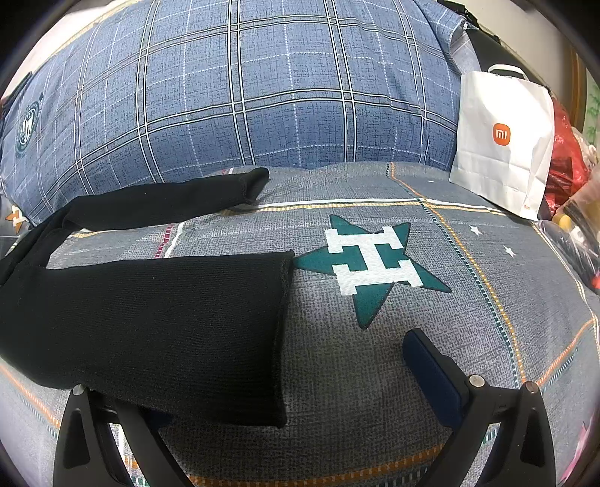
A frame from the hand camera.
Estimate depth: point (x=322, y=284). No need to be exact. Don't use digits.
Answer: fourteen centimetres
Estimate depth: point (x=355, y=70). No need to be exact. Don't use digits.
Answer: twenty-five centimetres
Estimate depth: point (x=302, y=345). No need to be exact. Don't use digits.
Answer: eleven centimetres
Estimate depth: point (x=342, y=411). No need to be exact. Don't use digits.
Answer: nine centimetres
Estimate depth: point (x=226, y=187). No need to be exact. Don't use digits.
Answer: nineteen centimetres
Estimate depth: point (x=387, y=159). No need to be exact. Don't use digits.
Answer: thirty-three centimetres
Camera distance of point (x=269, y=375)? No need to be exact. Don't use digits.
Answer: eight centimetres
